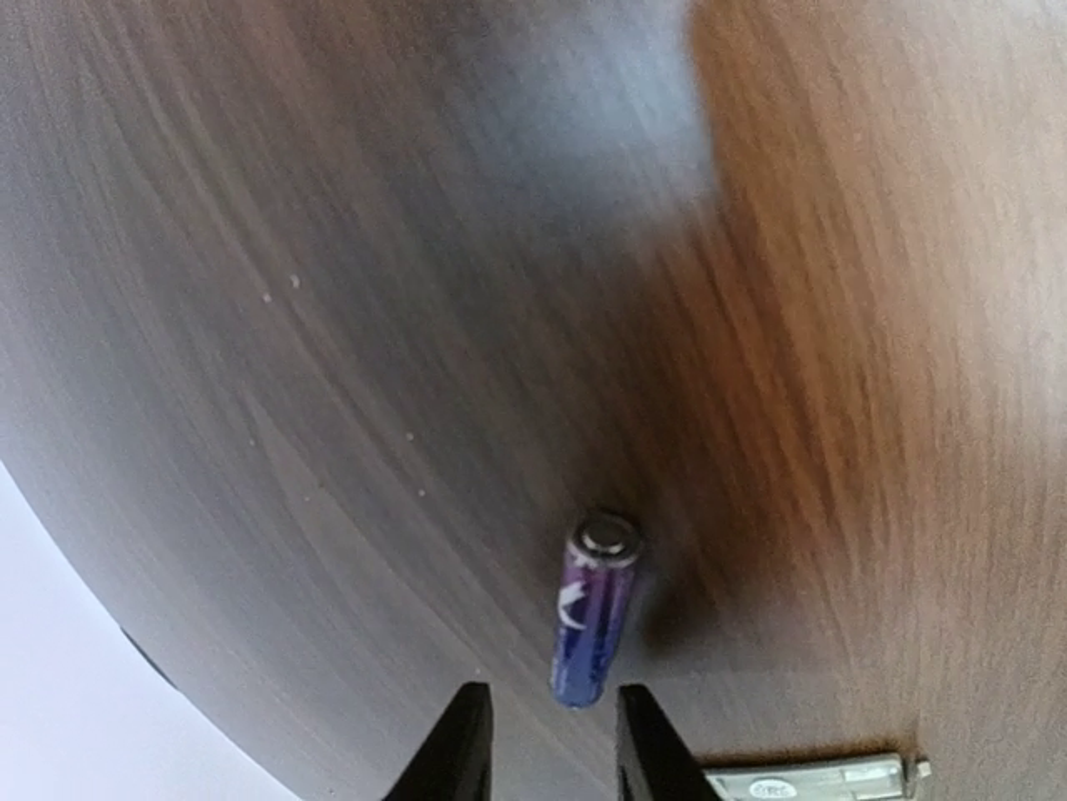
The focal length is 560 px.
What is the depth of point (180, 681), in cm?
35.2
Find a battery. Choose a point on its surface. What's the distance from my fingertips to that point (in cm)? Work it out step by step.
Where the fingertips would meet: pixel (553, 708), depth ~ 9.3 cm
Battery: pixel (602, 551), depth ~ 7.5 cm
Forward = object depth - fingertip depth = 7.5 - 9.3 = -1.8 cm
Right of the fingertips ~ 0.6 cm
Down from the fingertips ~ -3.5 cm
Distance = sqrt(forward**2 + right**2 + down**2) = sqrt((-1.8)**2 + 0.6**2 + (-3.5)**2) = 4.0 cm
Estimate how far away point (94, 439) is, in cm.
15.4
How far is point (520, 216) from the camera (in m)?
0.060
